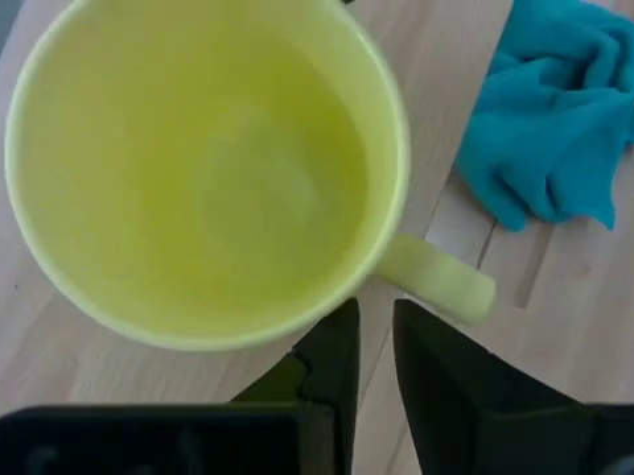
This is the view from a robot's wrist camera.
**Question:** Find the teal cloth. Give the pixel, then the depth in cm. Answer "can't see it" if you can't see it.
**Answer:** <562, 108>, 28.2 centimeters

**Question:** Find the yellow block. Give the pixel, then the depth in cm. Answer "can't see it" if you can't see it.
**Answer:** can't see it

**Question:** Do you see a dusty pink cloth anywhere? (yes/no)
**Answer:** No

